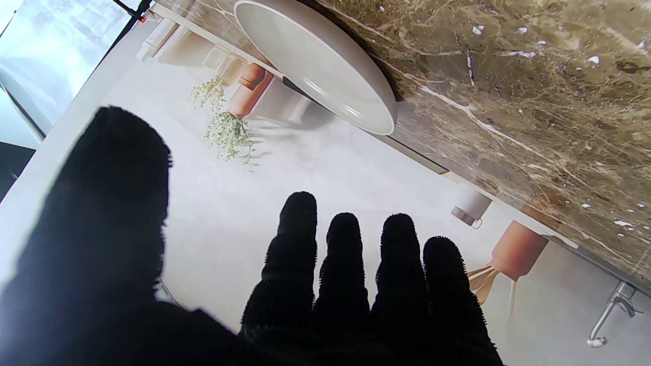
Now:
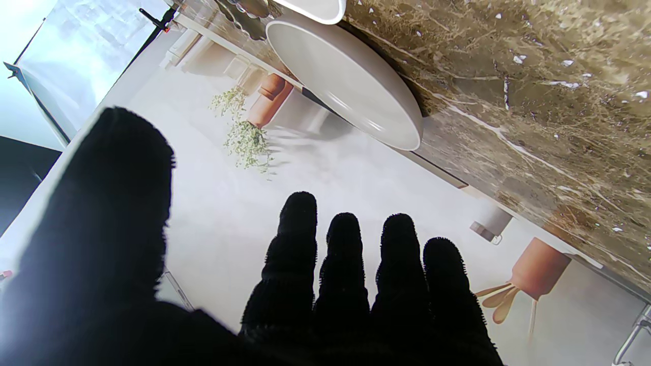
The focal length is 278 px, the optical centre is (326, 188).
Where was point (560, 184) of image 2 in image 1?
[529, 162]
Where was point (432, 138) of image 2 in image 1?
[408, 122]
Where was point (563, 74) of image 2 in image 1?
[519, 43]
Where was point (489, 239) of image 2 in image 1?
[469, 223]
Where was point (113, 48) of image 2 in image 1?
[89, 41]
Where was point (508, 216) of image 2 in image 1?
[487, 200]
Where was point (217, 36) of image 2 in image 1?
[194, 25]
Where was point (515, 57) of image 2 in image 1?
[474, 27]
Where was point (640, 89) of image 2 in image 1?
[592, 54]
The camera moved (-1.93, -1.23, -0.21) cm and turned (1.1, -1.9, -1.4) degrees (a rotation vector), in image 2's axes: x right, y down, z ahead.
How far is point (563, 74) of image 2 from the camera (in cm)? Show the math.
Same point in image 1: (519, 43)
Lens distortion: small
Corrected for the turn = (519, 43) rotated by (-1.1, 1.9, 1.4) degrees = (535, 51)
Disparity in x = 535 - 563 = -28 px
Pixels from centre = 535 - 326 = 209 px
Depth = (focal length * move right - pixels from centre * move ahead) / disparity = (278 * (-1.93) - 209 * (-0.21)) / (-28) = (-536.54 - (-43.89)) / (-28) = -492.65 / (-28) = 17.6 cm
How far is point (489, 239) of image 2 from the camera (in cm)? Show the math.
Same point in image 1: (469, 223)
Lens distortion: small
Corrected for the turn = (469, 223) rotated by (-1.1, 1.9, 1.4) degrees = (480, 233)
Disparity in x = 480 - 489 = -9 px, too small to triangulate
Depth by eye: about 58.0 cm
